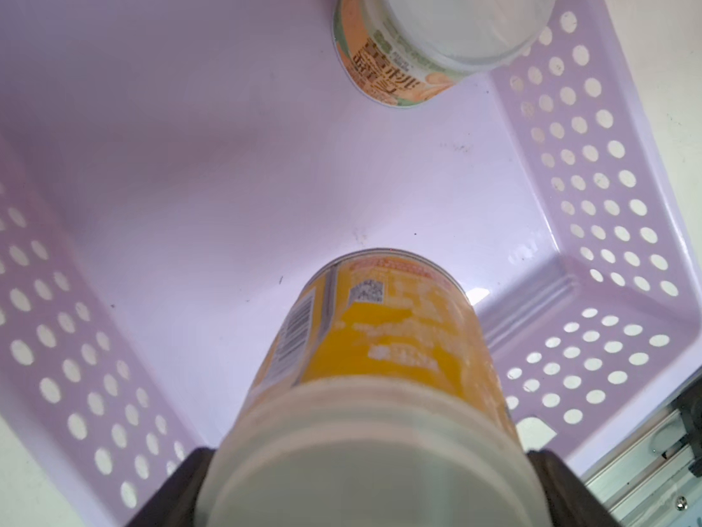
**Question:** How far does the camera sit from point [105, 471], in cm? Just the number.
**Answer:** 15.9

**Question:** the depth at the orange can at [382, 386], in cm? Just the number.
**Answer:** 6.7

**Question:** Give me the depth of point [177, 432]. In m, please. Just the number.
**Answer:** 0.218

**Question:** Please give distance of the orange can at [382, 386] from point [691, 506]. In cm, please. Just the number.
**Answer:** 39.1

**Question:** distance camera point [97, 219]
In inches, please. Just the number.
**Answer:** 8.1

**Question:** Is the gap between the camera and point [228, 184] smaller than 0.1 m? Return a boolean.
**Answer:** false

